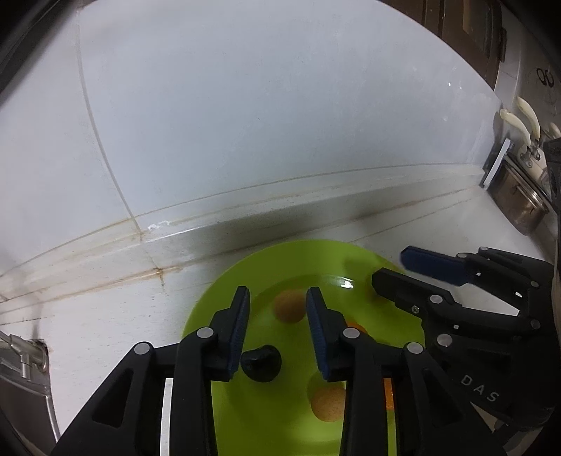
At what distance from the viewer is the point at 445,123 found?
0.649 feet

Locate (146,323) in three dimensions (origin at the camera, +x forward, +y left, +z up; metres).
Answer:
(0.158, 0.119, -0.079)

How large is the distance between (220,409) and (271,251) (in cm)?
13.9

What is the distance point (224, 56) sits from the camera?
95 mm

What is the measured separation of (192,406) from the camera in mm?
40

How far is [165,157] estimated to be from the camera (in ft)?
0.436

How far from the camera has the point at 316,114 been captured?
0.494 feet

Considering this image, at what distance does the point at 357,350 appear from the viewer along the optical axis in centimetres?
6.3

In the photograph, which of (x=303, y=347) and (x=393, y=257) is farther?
(x=393, y=257)

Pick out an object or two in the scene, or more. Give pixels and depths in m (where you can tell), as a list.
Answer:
- lime-green plate [245,274]: 0.178 m
- steel pot [519,203]
- dark fruit [261,363]: 0.124 m
- white tiled wall [245,123]: 0.138 m
- brown round fruit [289,306]: 0.166 m

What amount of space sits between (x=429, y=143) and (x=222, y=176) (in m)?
0.270

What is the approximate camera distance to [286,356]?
0.480ft

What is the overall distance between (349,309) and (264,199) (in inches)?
4.93

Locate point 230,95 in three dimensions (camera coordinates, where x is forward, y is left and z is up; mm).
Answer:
(118, 31, 94)

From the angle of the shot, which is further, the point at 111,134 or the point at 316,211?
the point at 316,211

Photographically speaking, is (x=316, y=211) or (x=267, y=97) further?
(x=316, y=211)

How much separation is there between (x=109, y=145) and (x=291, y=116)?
13.6 centimetres

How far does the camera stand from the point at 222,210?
0.613 ft
